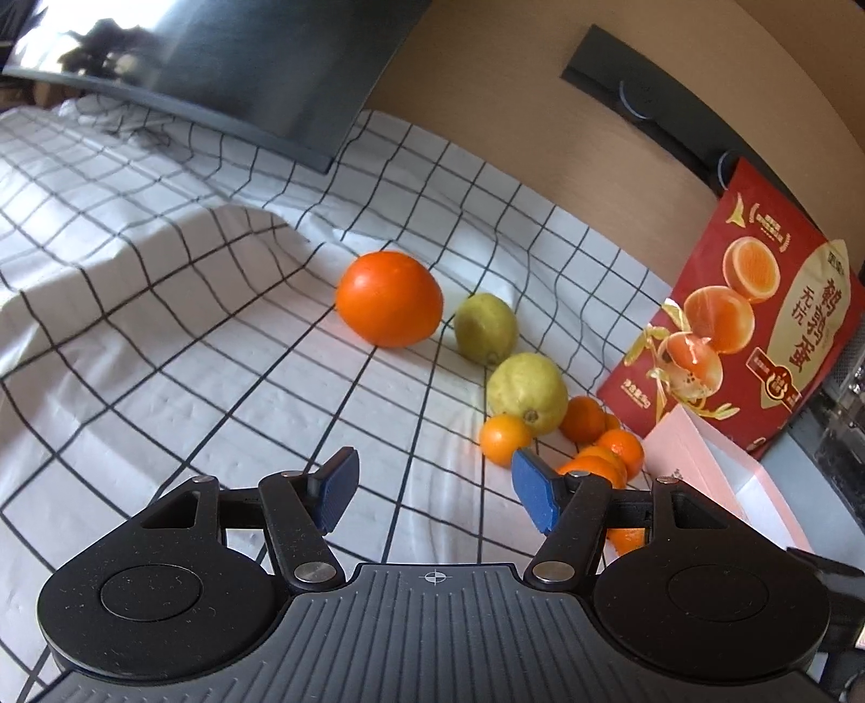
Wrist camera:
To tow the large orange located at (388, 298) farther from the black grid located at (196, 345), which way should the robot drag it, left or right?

right

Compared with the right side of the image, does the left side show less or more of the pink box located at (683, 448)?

less

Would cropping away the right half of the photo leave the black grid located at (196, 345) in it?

yes

